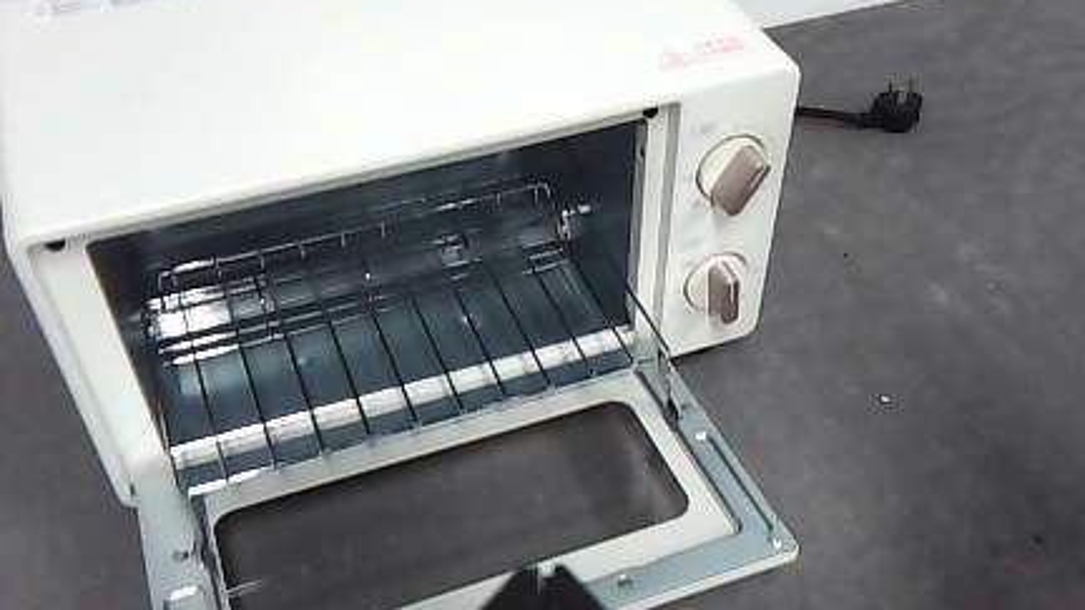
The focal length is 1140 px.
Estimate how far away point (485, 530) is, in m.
0.605
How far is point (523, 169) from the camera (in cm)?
72.9
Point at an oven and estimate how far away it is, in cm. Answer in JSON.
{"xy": [380, 222], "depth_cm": 70.7}
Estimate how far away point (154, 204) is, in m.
0.465
